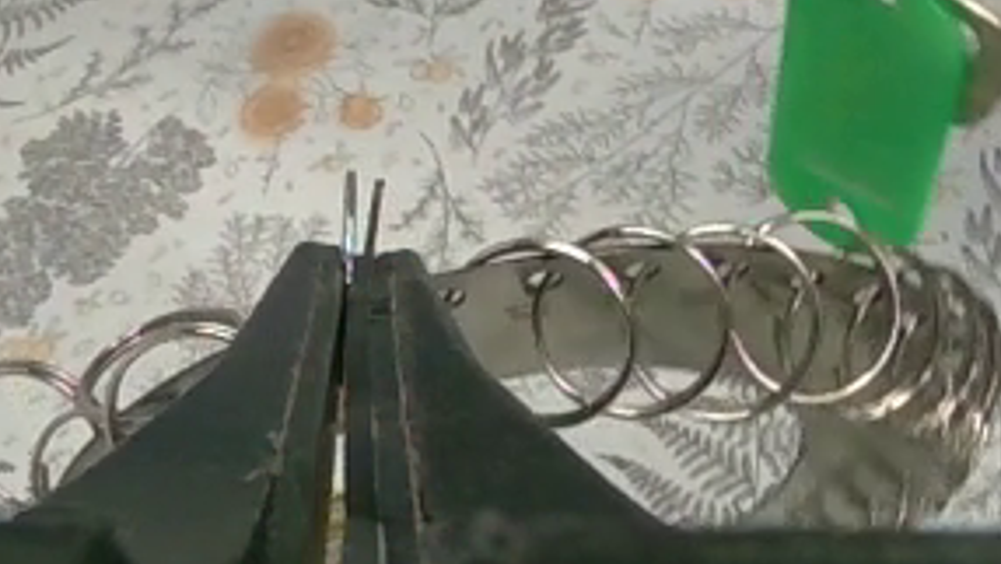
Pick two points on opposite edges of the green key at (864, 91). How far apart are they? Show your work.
True span ≈ 2.2 cm
Edge pixels: (785, 43), (947, 141)
Span in pixels = √((947 - 785)² + (141 - 43)²) = 189 px
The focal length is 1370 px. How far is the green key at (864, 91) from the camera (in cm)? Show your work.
Distance from the camera = focal length · true span / span in pixels = 1370 · 2.2 / 189 = 15.9 cm
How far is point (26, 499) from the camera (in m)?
0.483
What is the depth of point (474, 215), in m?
0.535
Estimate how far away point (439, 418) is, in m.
0.094
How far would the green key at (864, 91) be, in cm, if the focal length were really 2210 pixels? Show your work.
Distance from the camera = focal length · true span / span in pixels = 2210 · 2.2 / 189 = 25.7 cm
